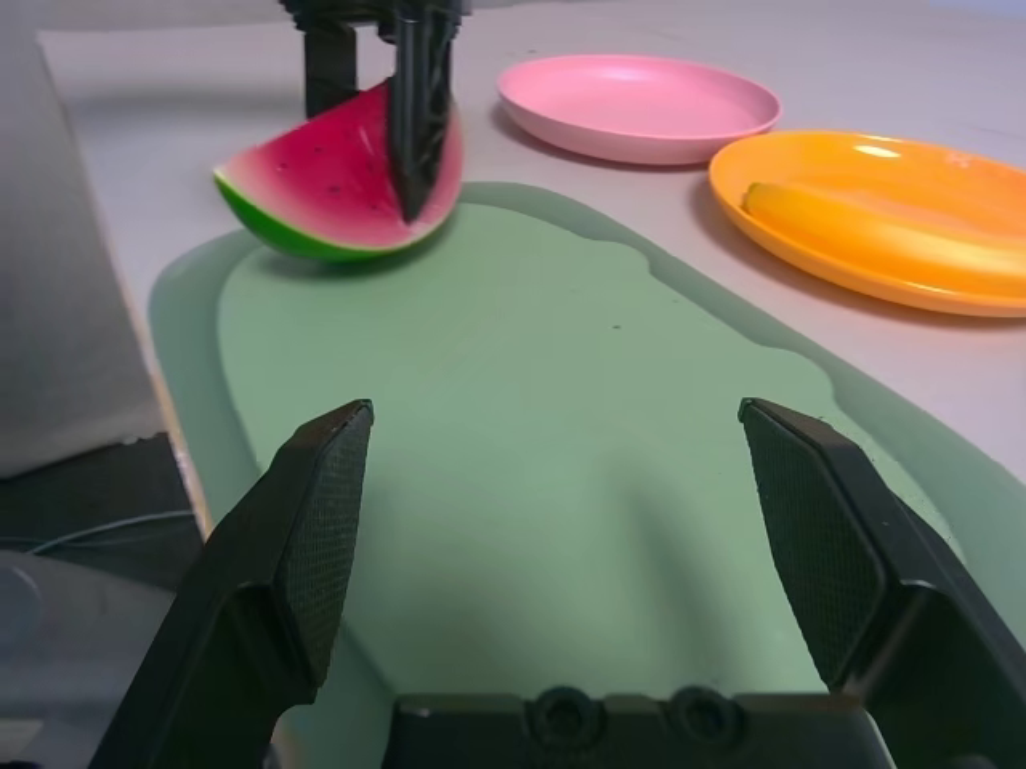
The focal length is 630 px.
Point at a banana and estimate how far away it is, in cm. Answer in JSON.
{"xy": [938, 257], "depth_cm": 26.2}
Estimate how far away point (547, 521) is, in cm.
18.4
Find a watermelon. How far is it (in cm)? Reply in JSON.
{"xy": [311, 191], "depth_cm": 25.0}
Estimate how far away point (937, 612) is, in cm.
7.4
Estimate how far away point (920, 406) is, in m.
0.23
